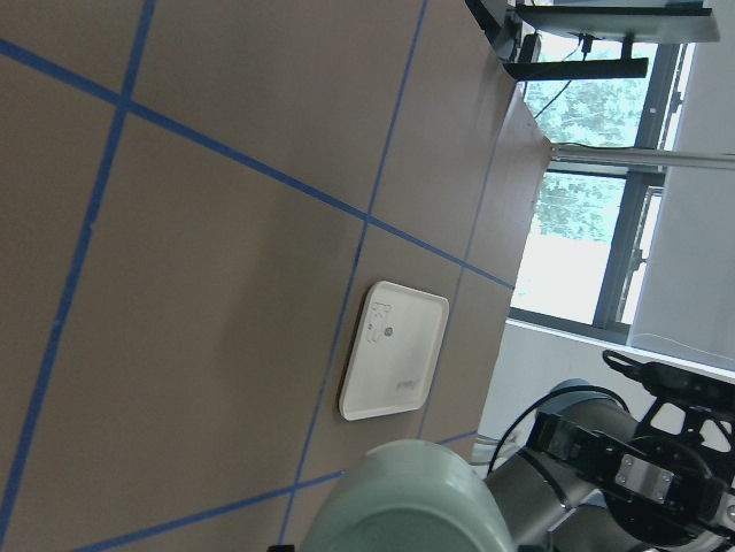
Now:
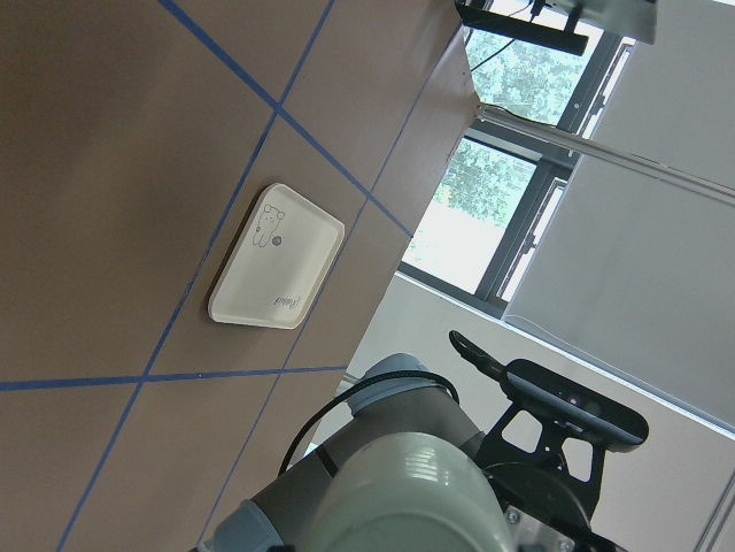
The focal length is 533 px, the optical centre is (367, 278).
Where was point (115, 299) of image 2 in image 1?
[263, 424]
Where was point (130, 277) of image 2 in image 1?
[271, 401]
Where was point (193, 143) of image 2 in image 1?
[303, 272]
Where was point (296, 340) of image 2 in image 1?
[423, 418]
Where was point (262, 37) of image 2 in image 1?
[343, 165]
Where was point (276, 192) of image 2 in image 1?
[379, 289]
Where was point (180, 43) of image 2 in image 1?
[279, 196]
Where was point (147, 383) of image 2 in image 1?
[299, 490]
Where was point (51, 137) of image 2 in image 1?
[195, 306]
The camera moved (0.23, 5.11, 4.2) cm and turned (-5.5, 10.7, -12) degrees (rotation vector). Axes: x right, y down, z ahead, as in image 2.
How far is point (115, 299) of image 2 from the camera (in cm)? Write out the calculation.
In image 1: (263, 424)
Lens distortion: small
Without the rotation = (263, 424) rotated by (5.5, -10.7, 12) degrees = (134, 341)
Disparity in y = 341 - 299 = 42 px
Pixels from centre = 341 - 278 = 63 px
Depth = (focal length * move down - pixels from centre * move ahead) / disparity = (533 * 5.11 - 63 * 4.2) / 42 = (2723.63 - 264.6) / 42 = 2459.03 / 42 = 58.5 cm
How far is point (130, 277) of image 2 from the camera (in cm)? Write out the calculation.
In image 1: (271, 401)
Lens distortion: small
Without the rotation = (271, 401) rotated by (5.5, -10.7, 12) degrees = (147, 320)
Disparity in y = 320 - 277 = 43 px
Pixels from centre = 320 - 278 = 42 px
Depth = (focal length * move down - pixels from centre * move ahead) / disparity = (533 * 5.11 - 42 * 4.2) / 43 = (2723.63 - 176.4) / 43 = 2547.23 / 43 = 59.2 cm
